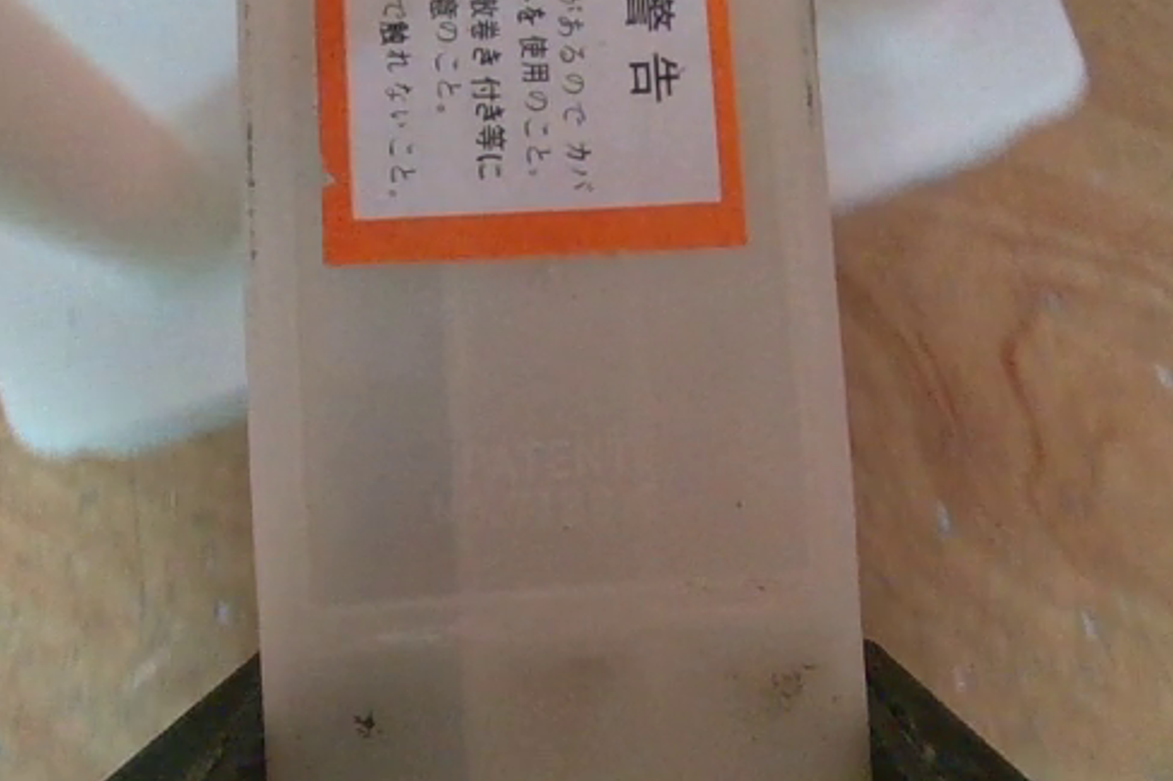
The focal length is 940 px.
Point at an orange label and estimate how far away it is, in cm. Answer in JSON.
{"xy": [530, 70], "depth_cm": 7.6}
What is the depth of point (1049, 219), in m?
0.117
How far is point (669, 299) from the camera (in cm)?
7.5
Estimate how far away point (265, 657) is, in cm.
7.2
